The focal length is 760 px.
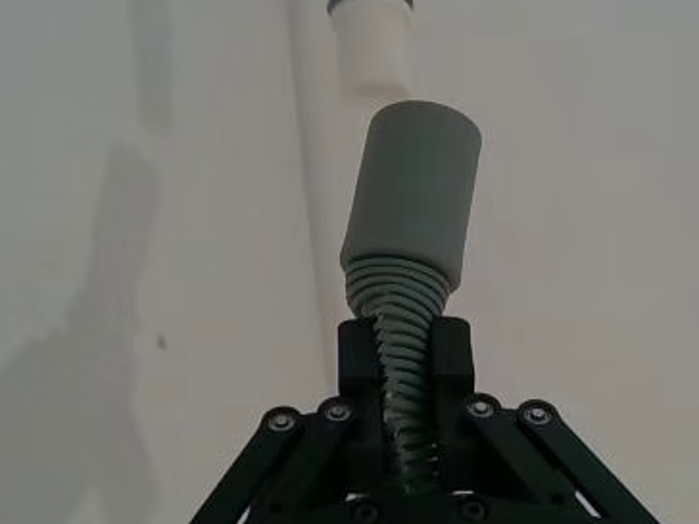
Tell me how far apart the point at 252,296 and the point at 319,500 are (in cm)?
15.6

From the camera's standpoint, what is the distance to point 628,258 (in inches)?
15.99

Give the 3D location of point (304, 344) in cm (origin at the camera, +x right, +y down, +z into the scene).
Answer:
(-1.9, 3.4, 31.7)

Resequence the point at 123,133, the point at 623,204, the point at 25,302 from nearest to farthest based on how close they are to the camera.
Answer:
the point at 25,302 < the point at 123,133 < the point at 623,204

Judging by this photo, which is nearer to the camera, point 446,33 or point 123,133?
point 123,133

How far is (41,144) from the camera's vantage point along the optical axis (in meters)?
0.213

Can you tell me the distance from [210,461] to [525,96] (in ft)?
0.977

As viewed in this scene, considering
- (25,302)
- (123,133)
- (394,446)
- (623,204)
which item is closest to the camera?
(394,446)

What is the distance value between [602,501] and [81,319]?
0.487 ft

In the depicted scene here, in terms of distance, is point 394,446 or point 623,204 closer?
point 394,446

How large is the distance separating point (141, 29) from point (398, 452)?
18.0 cm

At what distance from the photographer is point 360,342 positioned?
6.38 inches

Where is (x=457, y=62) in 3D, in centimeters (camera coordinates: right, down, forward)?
(6.7, -12.2, 45.9)

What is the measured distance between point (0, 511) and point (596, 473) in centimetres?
13.7

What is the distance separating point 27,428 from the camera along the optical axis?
0.632 feet

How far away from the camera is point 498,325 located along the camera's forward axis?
424 millimetres

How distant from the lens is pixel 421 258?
168 millimetres

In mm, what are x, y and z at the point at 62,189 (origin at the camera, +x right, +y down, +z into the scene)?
(-82, -21, 217)

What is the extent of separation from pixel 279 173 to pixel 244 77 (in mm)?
43

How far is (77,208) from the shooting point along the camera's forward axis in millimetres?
221

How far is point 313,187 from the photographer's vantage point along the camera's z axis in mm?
354

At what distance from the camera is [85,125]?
229 mm

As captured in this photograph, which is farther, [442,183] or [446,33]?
[446,33]
